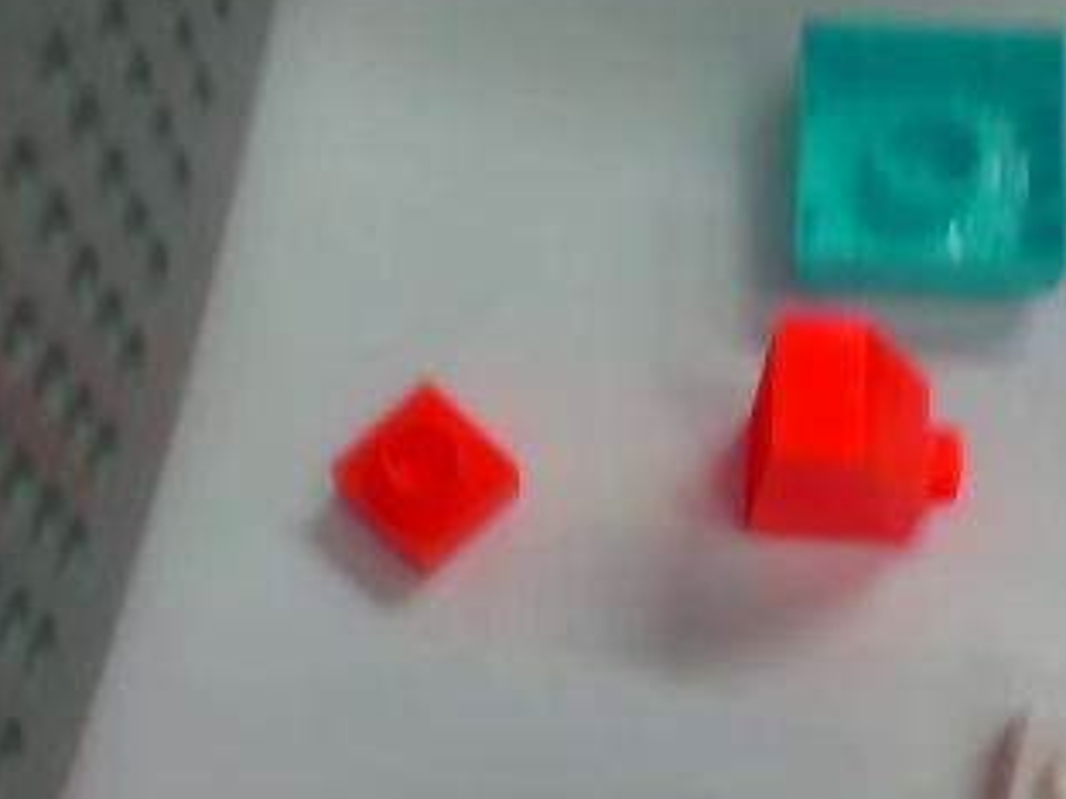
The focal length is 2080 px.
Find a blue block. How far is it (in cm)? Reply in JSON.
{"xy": [927, 128], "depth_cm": 24.6}
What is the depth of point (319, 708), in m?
0.231
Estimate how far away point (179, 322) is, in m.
0.224
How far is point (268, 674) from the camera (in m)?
0.233
